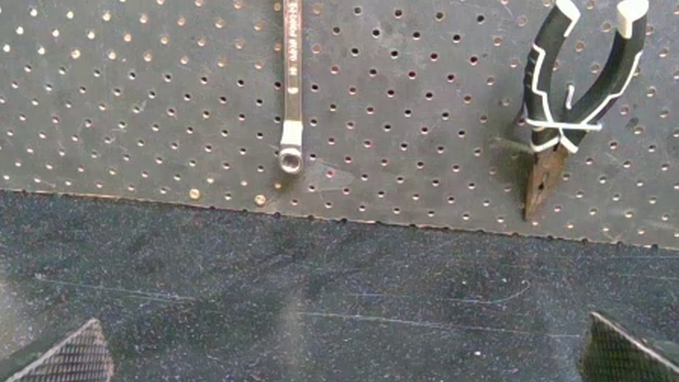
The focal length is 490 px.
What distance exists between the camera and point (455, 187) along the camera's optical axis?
14.30 inches

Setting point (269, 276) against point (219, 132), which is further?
point (219, 132)

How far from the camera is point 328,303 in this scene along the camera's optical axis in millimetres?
313

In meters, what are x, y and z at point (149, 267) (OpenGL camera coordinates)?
(-0.129, -0.051, -0.333)

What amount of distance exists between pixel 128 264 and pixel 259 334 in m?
0.112

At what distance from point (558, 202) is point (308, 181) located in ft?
0.605

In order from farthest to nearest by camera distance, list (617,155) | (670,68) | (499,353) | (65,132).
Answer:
(65,132), (617,155), (670,68), (499,353)

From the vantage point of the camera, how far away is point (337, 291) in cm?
32.2

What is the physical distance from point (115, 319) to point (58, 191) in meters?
0.159

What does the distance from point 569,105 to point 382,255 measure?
16.2 cm

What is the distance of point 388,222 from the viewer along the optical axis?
1.254 ft

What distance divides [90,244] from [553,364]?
0.312 metres

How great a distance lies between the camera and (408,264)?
1.138 feet

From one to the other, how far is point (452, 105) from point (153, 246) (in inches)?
9.13

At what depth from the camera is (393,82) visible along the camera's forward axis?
33.0 cm

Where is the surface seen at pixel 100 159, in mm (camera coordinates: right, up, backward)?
(-186, 24, -378)

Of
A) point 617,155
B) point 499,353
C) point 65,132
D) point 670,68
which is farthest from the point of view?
point 65,132

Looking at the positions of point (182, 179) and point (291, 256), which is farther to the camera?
point (182, 179)

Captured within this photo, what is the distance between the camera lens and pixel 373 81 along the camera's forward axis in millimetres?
330

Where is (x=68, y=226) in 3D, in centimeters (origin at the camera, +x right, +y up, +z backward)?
(-20.2, -2.7, -36.5)

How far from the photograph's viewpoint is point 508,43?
0.311 m

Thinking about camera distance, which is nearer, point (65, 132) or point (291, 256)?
point (291, 256)

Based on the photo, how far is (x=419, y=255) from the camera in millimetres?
355
